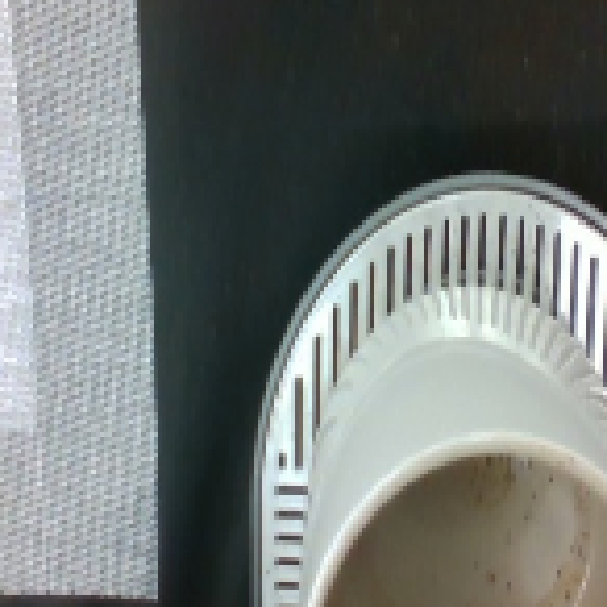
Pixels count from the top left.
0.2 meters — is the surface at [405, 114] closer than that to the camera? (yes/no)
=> no
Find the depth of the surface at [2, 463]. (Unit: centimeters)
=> 37 centimeters
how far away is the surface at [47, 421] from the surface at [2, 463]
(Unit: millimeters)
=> 20 millimeters
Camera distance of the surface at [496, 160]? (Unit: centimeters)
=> 33 centimeters
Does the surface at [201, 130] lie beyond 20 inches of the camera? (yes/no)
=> no
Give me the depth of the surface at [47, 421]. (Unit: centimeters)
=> 36 centimeters
